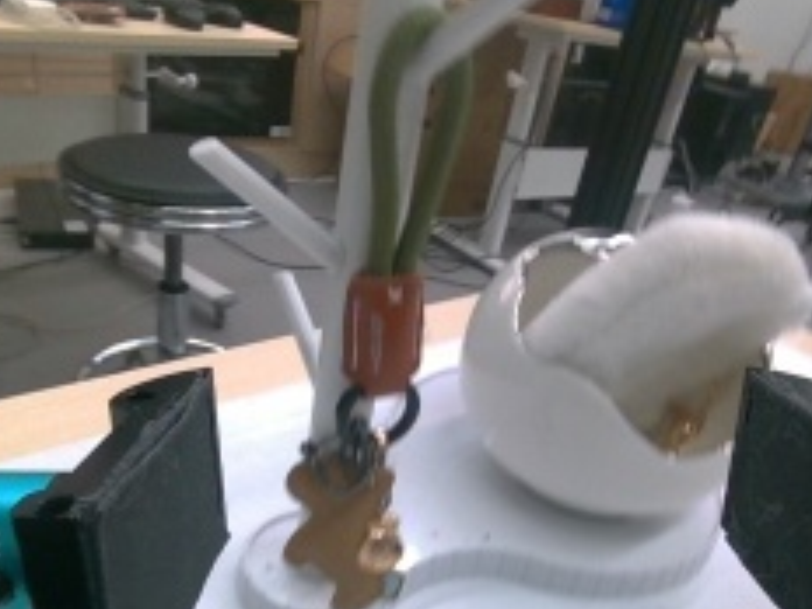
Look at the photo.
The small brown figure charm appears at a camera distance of 24.9 cm.
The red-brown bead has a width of 2.2 cm.
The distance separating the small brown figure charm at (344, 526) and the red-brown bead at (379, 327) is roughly 7.3 cm.
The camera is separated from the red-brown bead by 21.0 cm.
